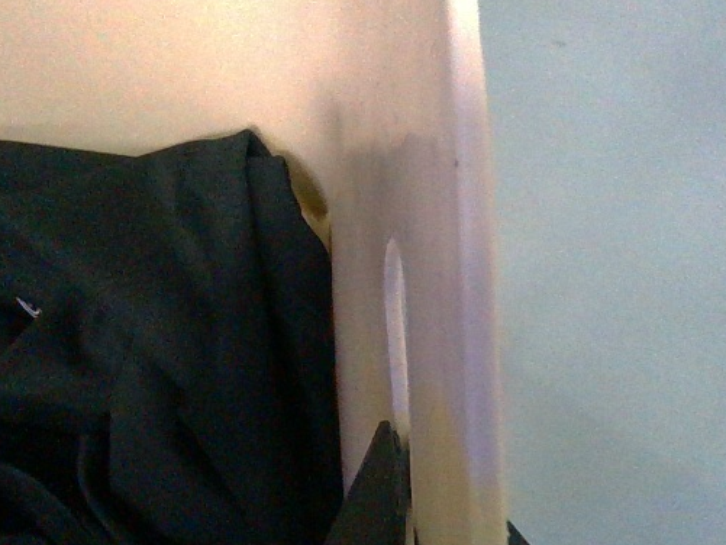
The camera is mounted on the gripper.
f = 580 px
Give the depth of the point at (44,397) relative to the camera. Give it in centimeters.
18.5 cm
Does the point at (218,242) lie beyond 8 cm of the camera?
yep
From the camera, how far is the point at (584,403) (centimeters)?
34.0 cm
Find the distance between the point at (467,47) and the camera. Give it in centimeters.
6.3 cm
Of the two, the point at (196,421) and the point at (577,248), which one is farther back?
the point at (577,248)
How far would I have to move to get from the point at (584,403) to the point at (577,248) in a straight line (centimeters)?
9.4 cm
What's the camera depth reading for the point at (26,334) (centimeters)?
19.1 cm
